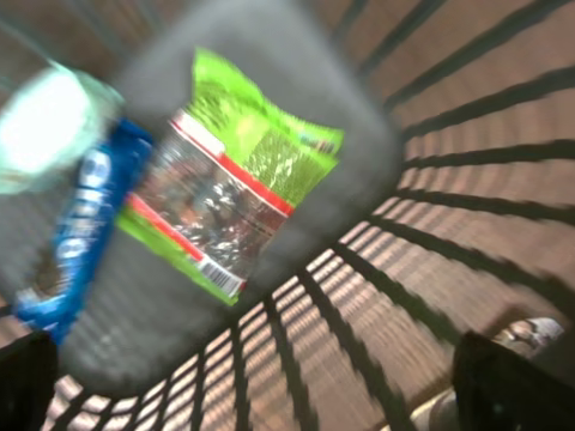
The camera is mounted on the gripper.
### In a left-to-right scan of the image, is the basket at (x=513, y=156) met after or before the midpoint?
after

### In the camera's view, shifting the gripper which way, right or left, would widen the sideways gap to the blue packet at (x=76, y=240)?
right

